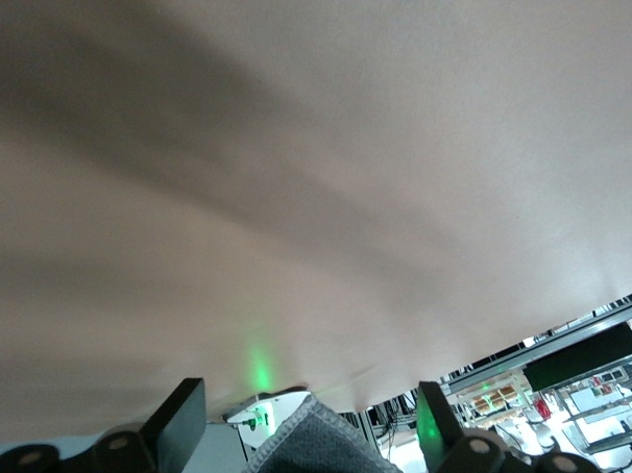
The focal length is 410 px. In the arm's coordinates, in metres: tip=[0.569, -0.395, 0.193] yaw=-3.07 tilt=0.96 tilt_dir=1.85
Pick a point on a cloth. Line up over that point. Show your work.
Cloth: at (316, 457)
Spot straight below the gripper: (311, 407)
Gap right in the picture: about -0.004 m
Gap up in the picture: about -0.007 m
Picture right, in the arm's axes = (cos(yaw), sin(yaw)) = (cos(-3.07), sin(-3.07)) = (-0.997, -0.072)
Picture up, in the arm's axes = (-sin(yaw), cos(yaw)) = (0.072, -0.997)
Move = gap right * picture right + gap up * picture up = -0.004 * (-0.997, -0.072) + (-0.007) * (0.072, -0.997) = (0.003, 0.007) m
New position = tip + move = (0.569, -0.395) + (0.003, 0.007) = (0.572, -0.388) m
Length of the move = sqrt(0.003^2 + 0.007^2) = 0.008 m
Lined up to begin with (within 0.02 m)? 0.008 < 0.02, so yes
